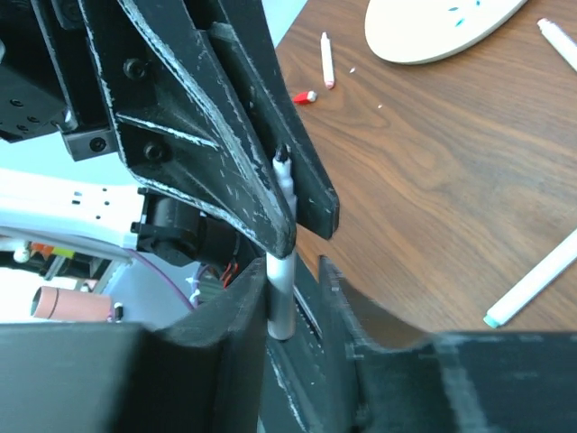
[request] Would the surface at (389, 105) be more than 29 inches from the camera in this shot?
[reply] No
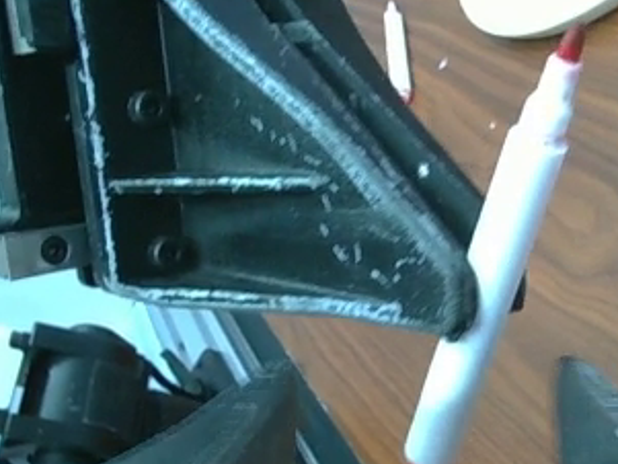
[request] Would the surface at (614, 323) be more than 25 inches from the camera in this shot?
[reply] No
